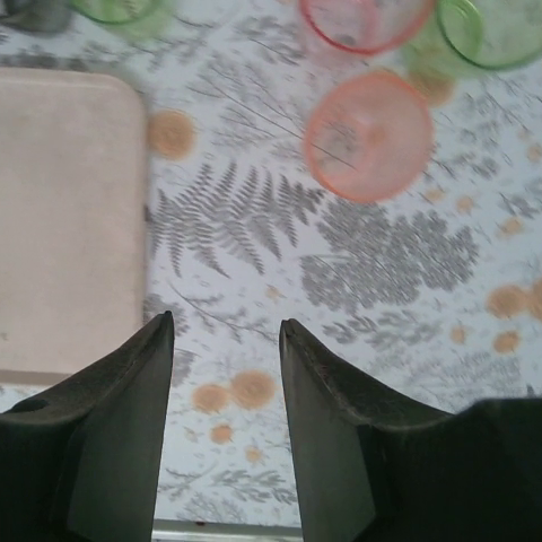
How much reach is still needed along the approach axis to get level with the beige-pink tray near (3, 216)?
A) 93 mm B) 196 mm C) 135 mm
B
Can you confirm the beige-pink tray near (3, 216) lies to the right of the end effector?
A) Yes B) No
B
